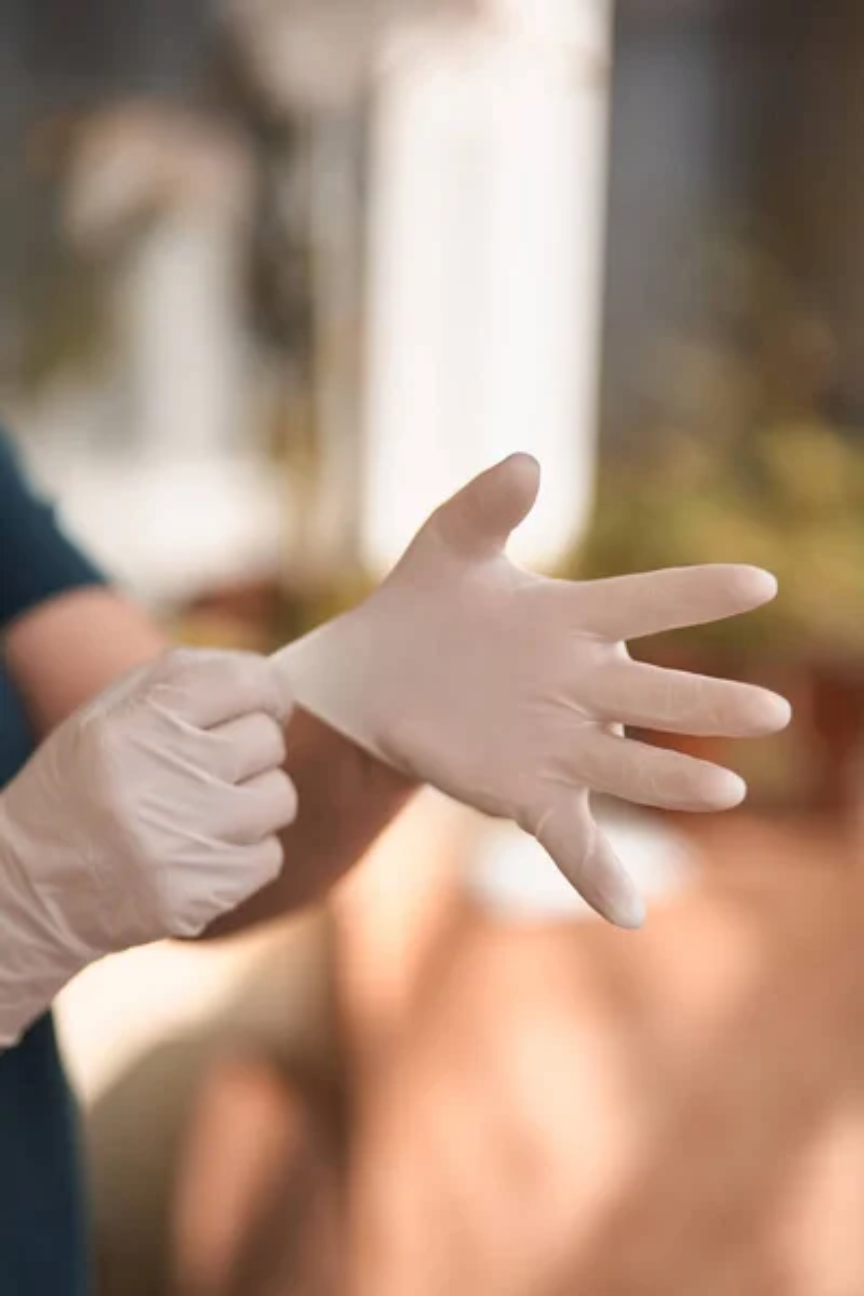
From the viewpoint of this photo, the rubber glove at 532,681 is 33.9 in away.
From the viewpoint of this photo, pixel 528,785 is 33.9 in away.
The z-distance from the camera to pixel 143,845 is 32.6 in.
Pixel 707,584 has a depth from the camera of 32.0 in.
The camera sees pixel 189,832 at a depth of 33.1 in.
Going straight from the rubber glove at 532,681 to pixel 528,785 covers 1.6 in.
